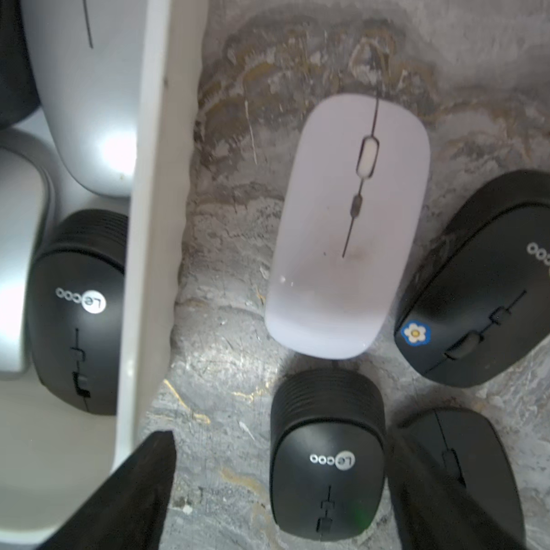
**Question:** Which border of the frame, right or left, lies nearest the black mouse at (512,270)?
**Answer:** Right.

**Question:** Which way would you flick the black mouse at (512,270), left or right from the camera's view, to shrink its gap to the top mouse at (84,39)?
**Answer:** Left.

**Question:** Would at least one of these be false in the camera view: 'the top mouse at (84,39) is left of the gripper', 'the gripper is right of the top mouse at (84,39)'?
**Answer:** No.

